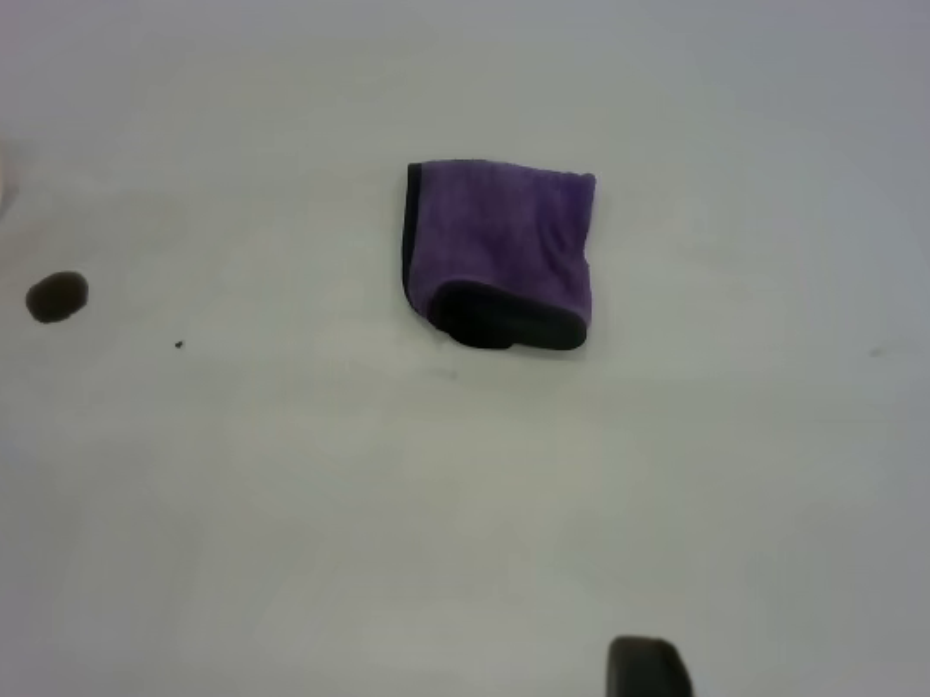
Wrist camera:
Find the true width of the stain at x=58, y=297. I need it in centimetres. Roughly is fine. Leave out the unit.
3

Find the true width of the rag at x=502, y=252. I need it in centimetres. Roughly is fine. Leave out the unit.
10

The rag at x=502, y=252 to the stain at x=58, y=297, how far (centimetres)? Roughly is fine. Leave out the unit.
25

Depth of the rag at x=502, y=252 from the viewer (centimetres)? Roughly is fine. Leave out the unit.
59

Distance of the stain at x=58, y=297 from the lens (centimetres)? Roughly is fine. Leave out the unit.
60

